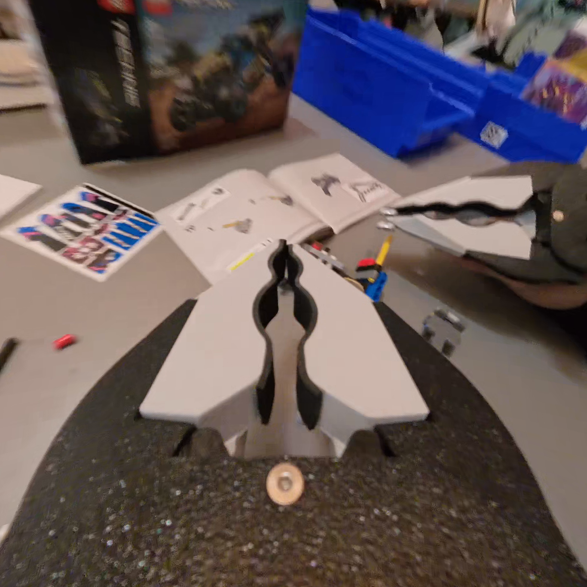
i need the depth for the surface at 304,534
a: 4.6cm
b: 9.2cm
-> a
nearer the camera? the surface at 489,56 or the surface at 344,431
a: the surface at 344,431
b: the surface at 489,56
-> a
Distance, the surface at 244,353 to the surface at 489,56?
a: 307.9cm
b: 452.7cm
-> b
